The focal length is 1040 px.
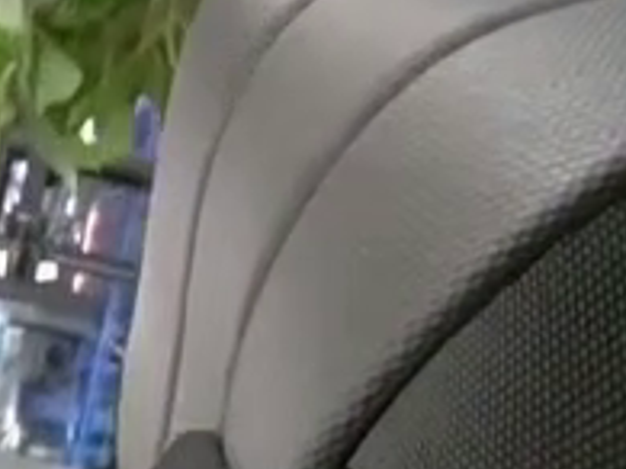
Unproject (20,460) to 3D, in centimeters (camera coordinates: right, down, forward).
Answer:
(-104.2, 80.7, 356.4)

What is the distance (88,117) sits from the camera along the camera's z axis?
0.349 meters

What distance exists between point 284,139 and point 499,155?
0.098 ft

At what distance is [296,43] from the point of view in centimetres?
11.3

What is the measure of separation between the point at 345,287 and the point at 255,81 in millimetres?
38

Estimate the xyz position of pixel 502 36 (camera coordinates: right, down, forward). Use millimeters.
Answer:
(16, -17, 93)

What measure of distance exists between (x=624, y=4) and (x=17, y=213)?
136.30 inches

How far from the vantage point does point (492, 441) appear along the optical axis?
139mm

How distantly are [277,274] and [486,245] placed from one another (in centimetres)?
2.6

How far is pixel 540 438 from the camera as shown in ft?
0.450

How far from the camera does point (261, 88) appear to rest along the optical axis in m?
0.116

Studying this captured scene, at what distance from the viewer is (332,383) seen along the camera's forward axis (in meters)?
0.083

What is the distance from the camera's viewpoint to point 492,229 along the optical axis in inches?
3.06

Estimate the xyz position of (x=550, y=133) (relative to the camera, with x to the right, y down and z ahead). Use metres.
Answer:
(0.017, -0.007, 0.081)

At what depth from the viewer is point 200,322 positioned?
113 millimetres

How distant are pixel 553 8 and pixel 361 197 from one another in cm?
2.4

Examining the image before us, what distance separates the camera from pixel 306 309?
9.1 centimetres
